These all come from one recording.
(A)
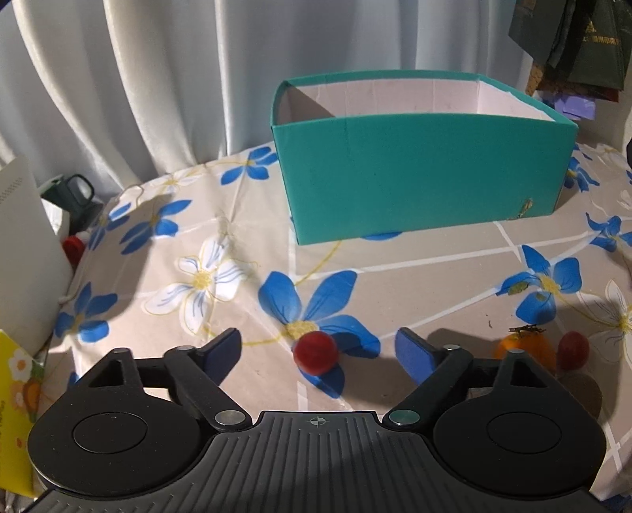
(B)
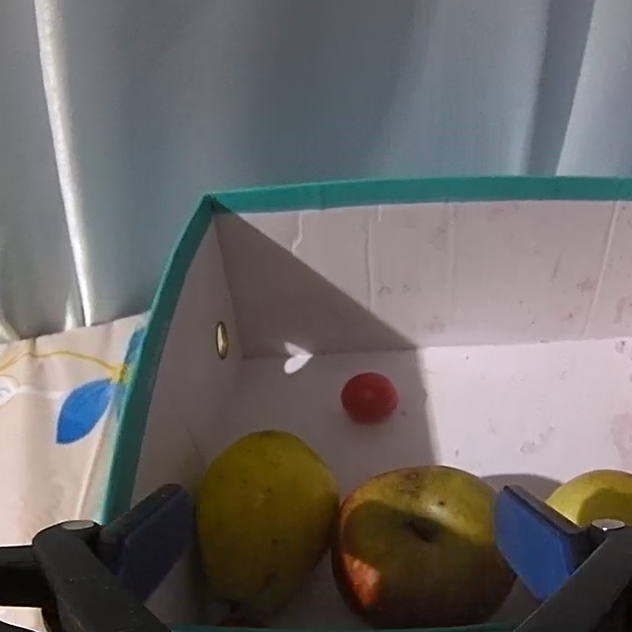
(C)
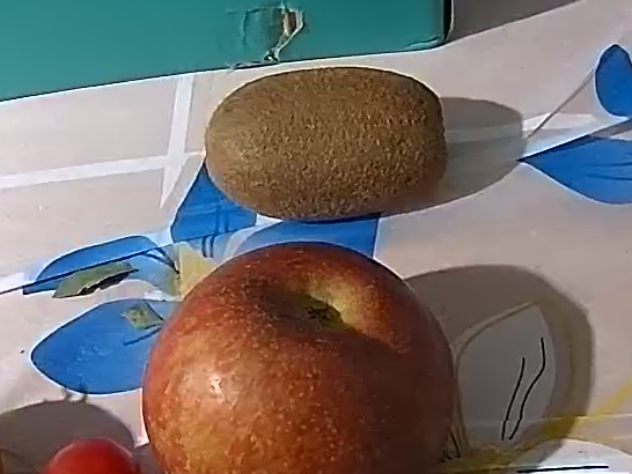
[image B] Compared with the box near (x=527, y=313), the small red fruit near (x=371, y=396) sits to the left in the photo.
